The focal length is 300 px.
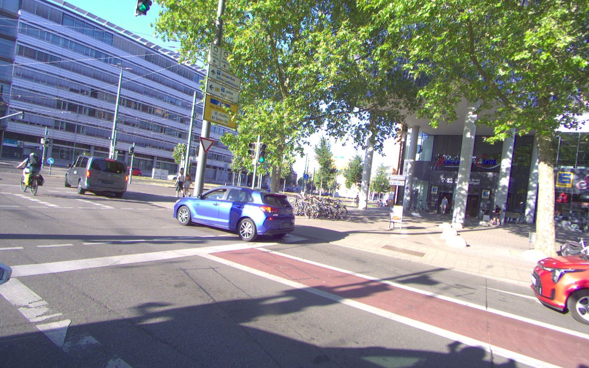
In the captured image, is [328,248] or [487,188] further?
[487,188]

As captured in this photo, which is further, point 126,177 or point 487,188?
point 487,188

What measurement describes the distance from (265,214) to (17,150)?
2347 inches

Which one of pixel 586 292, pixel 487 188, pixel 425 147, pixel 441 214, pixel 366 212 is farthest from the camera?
pixel 425 147

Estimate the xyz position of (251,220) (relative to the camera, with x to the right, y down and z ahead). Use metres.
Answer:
(-1.22, 0.74, 8.35)

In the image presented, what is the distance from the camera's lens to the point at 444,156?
116ft

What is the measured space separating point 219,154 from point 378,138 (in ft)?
212

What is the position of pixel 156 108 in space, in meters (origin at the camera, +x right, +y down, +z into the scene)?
(-29.03, -16.83, 62.94)

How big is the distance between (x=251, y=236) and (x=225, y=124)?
8.54 metres

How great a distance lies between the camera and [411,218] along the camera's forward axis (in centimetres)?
2628

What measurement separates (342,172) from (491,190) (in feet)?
68.6

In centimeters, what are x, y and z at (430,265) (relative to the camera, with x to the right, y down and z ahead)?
(373, 195, 841)

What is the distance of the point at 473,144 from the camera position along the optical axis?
2275 cm

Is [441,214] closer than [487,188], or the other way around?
[487,188]

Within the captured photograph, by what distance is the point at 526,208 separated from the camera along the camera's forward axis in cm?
3198

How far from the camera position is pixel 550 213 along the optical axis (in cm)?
1113

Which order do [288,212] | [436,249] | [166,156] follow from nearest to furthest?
1. [288,212]
2. [436,249]
3. [166,156]

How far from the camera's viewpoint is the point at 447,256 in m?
9.48

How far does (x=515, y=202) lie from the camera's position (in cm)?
3329

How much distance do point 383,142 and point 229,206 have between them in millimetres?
14109

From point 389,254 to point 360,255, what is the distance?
1101 mm

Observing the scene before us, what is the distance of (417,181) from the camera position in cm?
3966

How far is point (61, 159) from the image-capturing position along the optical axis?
5542cm
